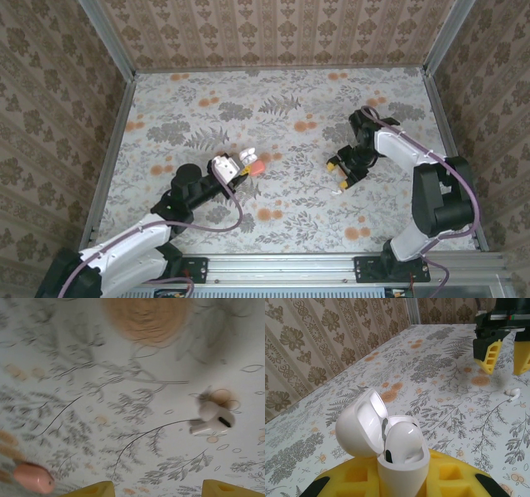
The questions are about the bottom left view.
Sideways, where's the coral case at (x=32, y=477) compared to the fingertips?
16.0 cm left.
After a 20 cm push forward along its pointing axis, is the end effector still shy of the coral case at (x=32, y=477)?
No.
